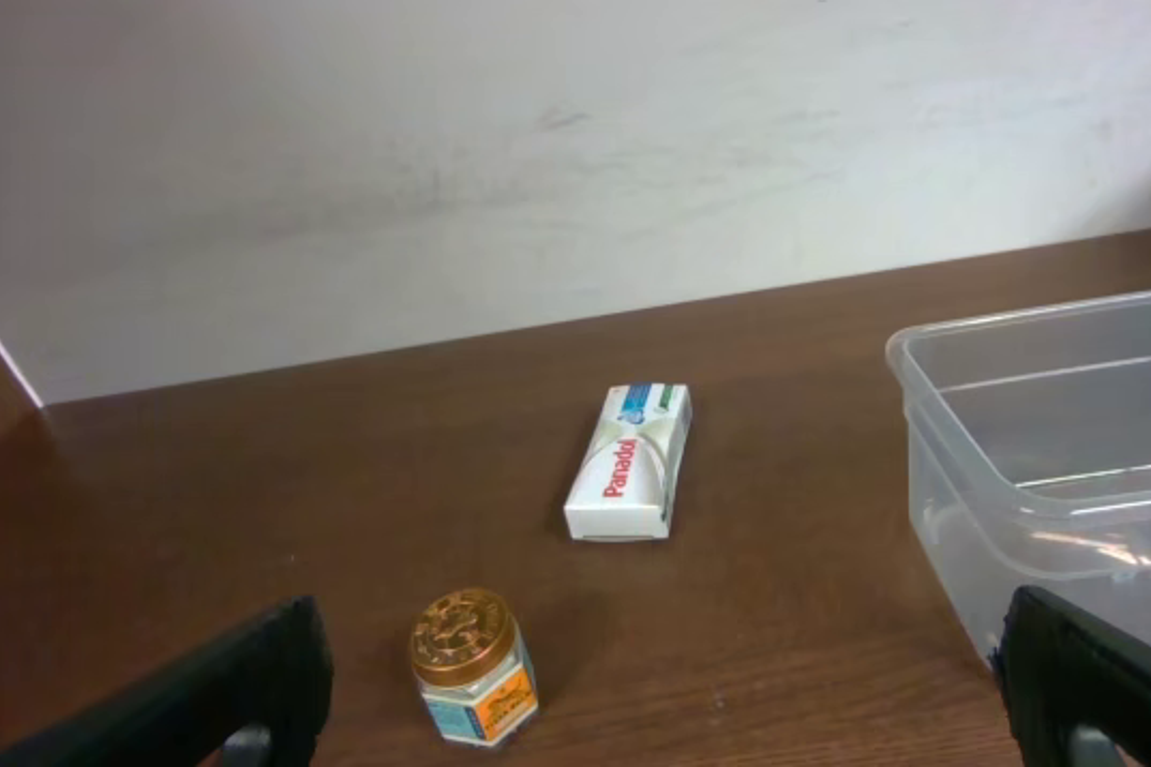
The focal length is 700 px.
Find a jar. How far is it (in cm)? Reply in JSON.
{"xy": [470, 660], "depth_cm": 24.8}
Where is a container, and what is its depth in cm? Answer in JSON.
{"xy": [1132, 420], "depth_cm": 34.0}
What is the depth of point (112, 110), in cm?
51.8
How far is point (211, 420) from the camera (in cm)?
55.0
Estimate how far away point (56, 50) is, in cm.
49.8
